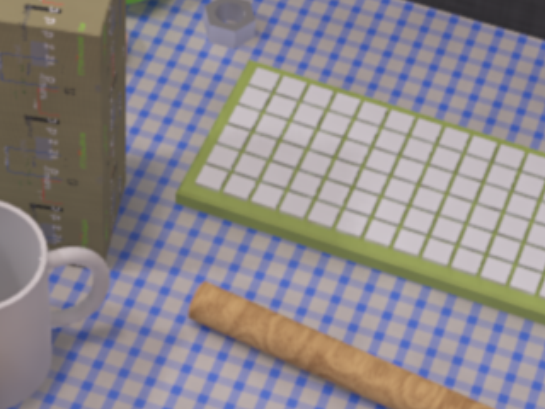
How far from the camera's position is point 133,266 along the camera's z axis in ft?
3.896

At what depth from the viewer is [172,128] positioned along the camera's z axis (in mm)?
1265

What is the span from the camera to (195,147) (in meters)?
1.256

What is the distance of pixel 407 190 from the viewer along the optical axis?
1221 millimetres

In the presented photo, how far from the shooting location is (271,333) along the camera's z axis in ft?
3.713

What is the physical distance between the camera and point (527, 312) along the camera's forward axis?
1173 mm

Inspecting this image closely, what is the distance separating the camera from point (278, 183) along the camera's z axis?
1.217m

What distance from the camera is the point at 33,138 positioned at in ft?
3.608
